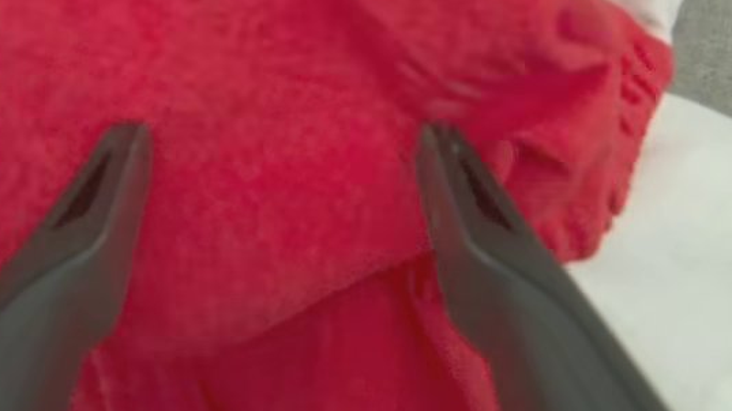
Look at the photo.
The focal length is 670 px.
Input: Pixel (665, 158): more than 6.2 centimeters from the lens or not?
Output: Yes
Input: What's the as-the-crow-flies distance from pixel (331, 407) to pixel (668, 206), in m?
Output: About 0.072 meters
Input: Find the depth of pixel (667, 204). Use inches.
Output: About 5.3 inches
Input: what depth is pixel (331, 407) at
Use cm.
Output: About 11.8 centimeters
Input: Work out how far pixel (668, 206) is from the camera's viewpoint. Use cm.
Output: About 13.4 centimeters
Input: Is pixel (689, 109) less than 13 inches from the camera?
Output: Yes
